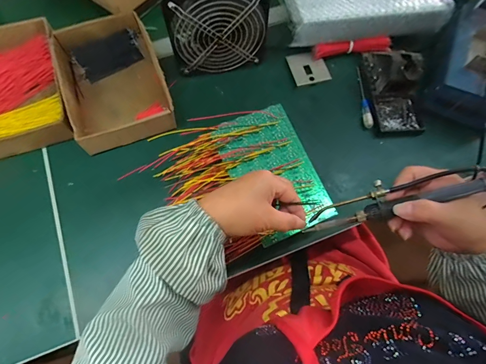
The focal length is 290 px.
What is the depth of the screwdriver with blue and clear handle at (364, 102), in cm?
50.0
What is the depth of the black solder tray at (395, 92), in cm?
47.5
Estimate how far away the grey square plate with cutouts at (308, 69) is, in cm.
51.3
